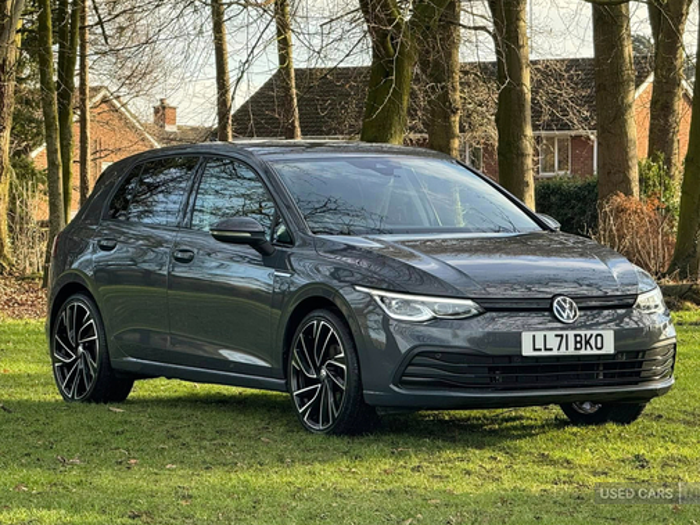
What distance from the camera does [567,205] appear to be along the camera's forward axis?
35.7m

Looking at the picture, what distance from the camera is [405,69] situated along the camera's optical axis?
57.4 feet

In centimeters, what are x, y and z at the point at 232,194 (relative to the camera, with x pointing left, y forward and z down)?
(77, 938, -45)

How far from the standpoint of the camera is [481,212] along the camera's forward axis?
9.26 metres

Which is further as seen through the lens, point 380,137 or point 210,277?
point 380,137

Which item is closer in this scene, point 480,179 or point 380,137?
point 480,179

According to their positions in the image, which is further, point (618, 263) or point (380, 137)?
point (380, 137)

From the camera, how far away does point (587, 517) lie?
603 centimetres

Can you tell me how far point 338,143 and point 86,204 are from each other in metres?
2.29

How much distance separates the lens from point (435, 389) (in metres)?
7.74

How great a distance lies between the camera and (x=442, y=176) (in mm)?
9530

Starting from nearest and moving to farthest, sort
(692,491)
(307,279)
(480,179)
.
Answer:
(692,491) < (307,279) < (480,179)

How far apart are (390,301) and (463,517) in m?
1.94

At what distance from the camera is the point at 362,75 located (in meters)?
21.4

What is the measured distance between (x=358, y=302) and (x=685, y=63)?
806 inches

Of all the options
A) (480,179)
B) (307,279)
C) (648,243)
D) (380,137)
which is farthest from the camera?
(648,243)

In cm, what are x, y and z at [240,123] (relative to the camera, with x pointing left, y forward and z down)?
(247, 3231, -313)

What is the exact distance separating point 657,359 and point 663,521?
7.69 ft

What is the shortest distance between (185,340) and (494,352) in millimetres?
2533

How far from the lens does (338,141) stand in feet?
32.6

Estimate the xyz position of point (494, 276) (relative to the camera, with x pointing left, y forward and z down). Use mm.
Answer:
(-786, 7780, 76)

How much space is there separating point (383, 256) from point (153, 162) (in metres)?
3.02

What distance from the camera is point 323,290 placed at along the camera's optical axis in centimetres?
814
